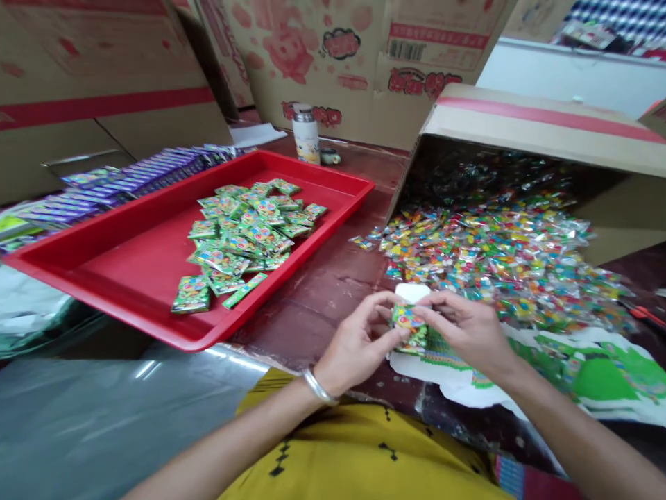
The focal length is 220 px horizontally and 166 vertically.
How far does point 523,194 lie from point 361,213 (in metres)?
0.395

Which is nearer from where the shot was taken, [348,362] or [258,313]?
[348,362]

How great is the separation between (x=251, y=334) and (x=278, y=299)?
0.078 meters

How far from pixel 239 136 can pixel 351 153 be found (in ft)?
1.369

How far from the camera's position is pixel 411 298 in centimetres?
27.4

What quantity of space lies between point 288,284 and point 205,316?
146mm

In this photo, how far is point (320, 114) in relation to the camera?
82.4 cm

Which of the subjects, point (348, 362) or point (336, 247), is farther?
point (336, 247)

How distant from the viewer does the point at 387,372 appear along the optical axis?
0.327 m

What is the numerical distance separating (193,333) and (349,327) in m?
0.268

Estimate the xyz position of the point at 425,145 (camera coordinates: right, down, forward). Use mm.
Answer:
(265, -393, 578)

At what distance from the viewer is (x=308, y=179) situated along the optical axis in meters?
0.620

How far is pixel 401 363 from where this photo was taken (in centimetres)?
32.8

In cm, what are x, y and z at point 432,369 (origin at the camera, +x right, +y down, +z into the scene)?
(15.2, 24.0, 31.3)

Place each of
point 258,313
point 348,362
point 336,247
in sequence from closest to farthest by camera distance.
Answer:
point 348,362 → point 258,313 → point 336,247

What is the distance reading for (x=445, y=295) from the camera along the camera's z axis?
242mm

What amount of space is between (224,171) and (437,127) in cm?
55.7

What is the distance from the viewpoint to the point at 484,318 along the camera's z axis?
21.1 centimetres

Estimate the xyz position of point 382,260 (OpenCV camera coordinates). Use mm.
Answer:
(114, 31, 474)

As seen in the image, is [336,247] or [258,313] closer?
[258,313]

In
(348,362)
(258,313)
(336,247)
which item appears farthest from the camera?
(336,247)

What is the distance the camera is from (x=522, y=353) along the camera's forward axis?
0.300 meters

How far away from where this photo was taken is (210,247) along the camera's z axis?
1.346 feet
